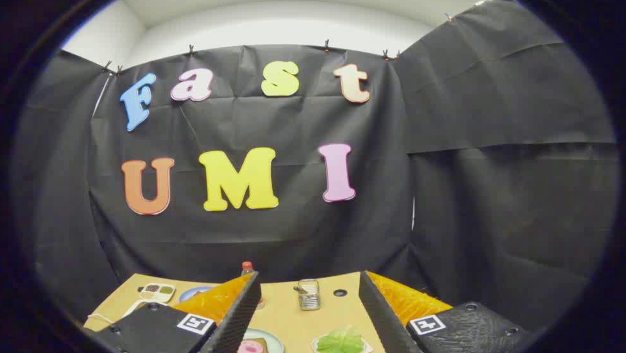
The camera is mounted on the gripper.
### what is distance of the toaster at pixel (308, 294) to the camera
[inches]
22.7

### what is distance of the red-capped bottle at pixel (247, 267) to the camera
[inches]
22.7

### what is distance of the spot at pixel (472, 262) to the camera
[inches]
23.5

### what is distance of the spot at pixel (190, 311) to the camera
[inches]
2.7

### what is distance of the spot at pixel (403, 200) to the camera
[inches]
40.0

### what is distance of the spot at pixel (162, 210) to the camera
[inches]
31.6

